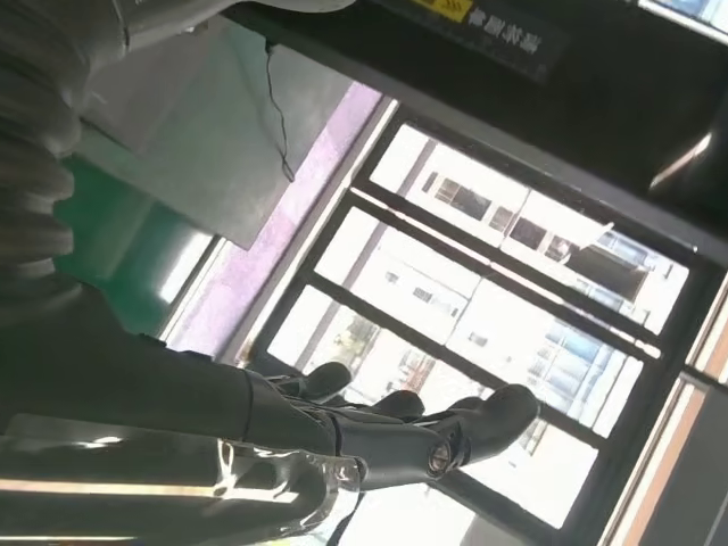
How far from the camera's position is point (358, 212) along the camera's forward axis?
291.8 centimetres

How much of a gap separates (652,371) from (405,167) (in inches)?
69.64

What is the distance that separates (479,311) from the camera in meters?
2.681

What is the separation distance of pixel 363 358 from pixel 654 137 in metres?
2.461

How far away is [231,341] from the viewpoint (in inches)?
104.25

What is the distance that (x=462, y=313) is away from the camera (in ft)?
8.846

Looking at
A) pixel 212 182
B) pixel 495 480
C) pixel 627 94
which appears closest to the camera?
pixel 627 94

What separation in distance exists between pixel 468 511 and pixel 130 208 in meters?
2.338

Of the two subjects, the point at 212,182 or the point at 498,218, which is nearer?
the point at 212,182

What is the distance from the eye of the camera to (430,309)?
273.3 centimetres

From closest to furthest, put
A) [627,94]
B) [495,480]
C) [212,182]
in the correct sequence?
[627,94], [212,182], [495,480]

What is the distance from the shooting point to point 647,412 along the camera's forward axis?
2.319 meters

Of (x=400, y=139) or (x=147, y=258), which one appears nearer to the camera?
(x=147, y=258)

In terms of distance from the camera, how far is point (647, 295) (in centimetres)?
251.2

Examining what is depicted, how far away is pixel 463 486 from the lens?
2441 millimetres

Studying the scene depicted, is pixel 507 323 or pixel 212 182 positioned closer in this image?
pixel 212 182

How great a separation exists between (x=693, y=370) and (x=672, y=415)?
25.4 centimetres

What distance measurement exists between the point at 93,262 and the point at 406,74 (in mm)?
431

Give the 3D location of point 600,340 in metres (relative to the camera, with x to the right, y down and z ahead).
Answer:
(1.263, 0.362, 2.507)

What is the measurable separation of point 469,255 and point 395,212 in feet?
1.648

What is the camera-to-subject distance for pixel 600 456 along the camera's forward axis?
7.707 feet

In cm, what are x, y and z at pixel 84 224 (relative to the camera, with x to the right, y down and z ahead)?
(-30.2, -5.2, 55.8)

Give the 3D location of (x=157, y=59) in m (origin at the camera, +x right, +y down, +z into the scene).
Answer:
(-0.171, -0.178, 0.425)
